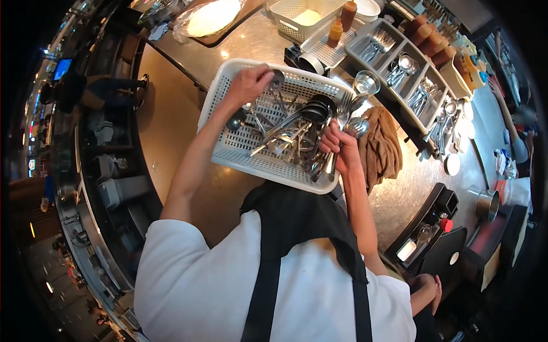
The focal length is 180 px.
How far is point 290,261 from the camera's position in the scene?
20.9 cm

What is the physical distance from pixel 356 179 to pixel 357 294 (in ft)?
0.863

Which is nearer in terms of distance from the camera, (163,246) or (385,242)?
(163,246)

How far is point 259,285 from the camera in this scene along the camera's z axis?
0.552 feet

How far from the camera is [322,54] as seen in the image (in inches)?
19.24

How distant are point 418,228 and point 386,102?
1.548 ft

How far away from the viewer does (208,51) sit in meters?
0.525

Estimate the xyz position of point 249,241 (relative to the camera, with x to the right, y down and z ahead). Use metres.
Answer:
(-0.041, 0.096, 0.241)

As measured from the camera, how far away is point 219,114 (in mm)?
347

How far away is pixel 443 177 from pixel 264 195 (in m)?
0.732

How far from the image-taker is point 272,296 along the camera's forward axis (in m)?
0.157

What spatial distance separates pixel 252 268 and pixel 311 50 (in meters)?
0.646

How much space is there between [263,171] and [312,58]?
1.153 feet

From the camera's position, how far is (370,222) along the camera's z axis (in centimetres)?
38.2

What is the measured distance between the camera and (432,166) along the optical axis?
0.489 meters

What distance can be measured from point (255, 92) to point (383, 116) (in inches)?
16.42

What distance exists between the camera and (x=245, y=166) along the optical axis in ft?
1.472

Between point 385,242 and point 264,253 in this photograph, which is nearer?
point 264,253

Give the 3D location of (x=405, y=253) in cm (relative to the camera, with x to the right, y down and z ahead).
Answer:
(49.7, 29.9, 49.8)

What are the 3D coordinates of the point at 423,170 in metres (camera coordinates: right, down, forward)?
(0.558, -0.020, 0.498)
